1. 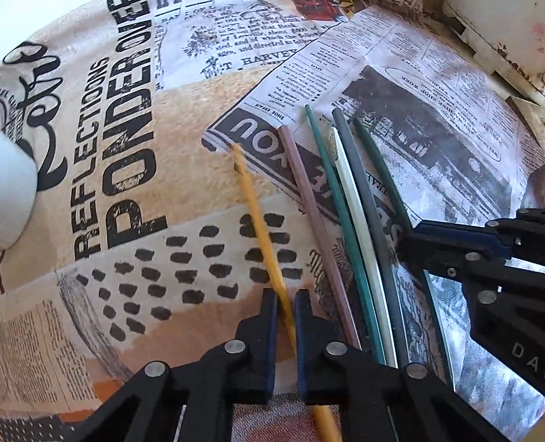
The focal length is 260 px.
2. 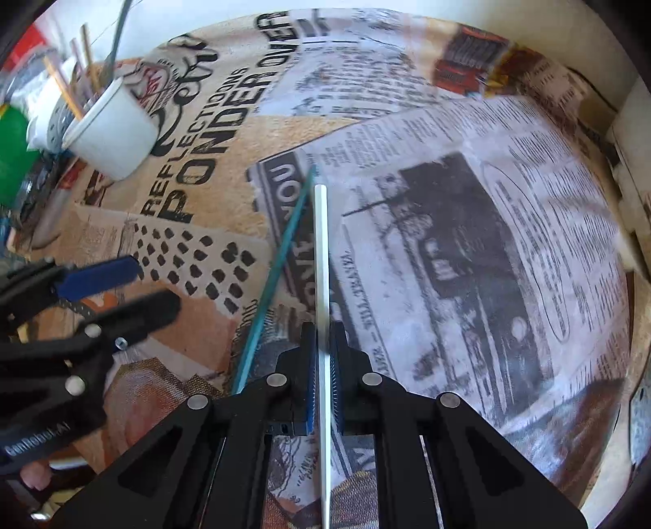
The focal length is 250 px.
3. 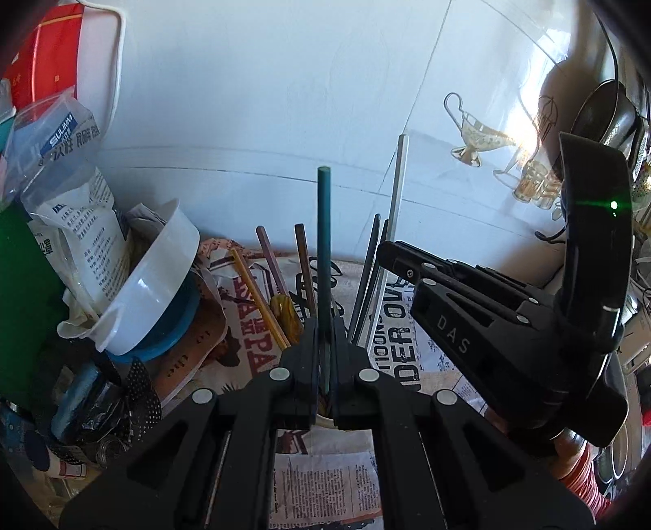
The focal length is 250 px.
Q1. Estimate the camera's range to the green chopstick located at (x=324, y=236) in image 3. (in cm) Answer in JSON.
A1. {"answer_cm": 12.0}

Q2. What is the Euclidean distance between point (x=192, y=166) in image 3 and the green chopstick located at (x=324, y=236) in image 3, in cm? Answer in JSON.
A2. {"answer_cm": 23.7}

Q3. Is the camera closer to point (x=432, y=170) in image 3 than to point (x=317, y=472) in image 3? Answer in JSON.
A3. {"answer": false}

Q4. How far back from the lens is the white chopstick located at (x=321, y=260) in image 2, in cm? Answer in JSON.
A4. {"answer_cm": 13.0}

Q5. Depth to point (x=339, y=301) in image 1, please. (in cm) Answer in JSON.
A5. {"answer_cm": 12.3}

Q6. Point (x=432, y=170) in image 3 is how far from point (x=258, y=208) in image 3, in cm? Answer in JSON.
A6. {"answer_cm": 23.0}

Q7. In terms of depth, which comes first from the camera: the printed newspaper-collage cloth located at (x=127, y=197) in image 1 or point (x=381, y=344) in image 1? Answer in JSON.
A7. {"answer": "point (x=381, y=344) in image 1"}

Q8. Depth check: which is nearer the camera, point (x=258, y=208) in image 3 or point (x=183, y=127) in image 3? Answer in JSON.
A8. {"answer": "point (x=183, y=127) in image 3"}

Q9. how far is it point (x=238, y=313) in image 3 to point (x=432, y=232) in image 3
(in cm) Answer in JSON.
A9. {"answer_cm": 31.3}

